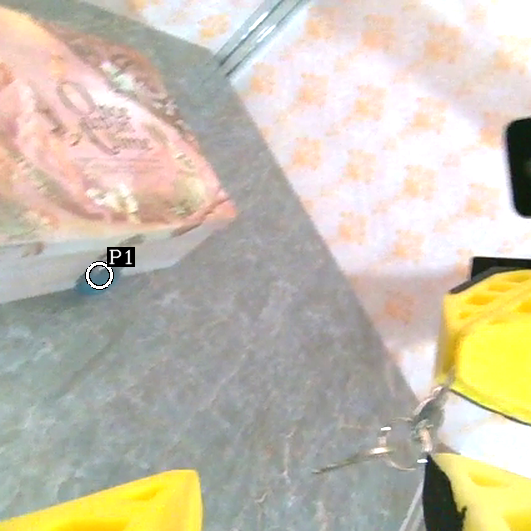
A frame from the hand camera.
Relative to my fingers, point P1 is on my left.
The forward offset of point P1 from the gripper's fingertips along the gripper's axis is 23.8cm.
